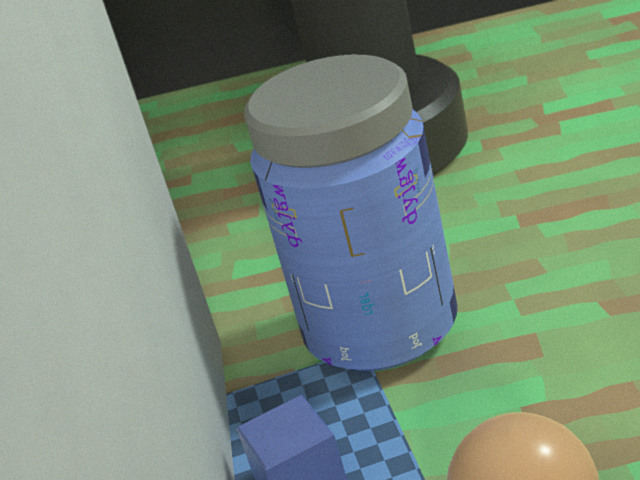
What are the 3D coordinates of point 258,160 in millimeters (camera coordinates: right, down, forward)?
(-21, -27, 366)

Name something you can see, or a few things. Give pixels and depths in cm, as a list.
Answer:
- cube (291, 444): 33.7 cm

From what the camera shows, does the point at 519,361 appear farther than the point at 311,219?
Yes

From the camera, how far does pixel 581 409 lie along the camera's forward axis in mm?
358

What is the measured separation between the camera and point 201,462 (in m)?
0.31

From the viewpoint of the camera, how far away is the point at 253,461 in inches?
13.65

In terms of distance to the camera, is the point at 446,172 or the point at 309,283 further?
the point at 446,172

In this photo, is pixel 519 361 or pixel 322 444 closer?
pixel 322 444

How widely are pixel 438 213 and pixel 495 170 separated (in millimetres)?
125

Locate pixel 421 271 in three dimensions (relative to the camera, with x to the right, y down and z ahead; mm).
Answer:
(35, 11, 374)

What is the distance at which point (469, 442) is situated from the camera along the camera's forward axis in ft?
0.98

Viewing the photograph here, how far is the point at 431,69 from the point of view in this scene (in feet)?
1.71

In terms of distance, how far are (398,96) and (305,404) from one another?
0.10 m

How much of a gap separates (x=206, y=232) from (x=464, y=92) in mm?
162

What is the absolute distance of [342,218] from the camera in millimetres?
353

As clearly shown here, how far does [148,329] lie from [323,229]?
0.09 meters

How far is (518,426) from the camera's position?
0.971 feet

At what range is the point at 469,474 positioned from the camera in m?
0.29
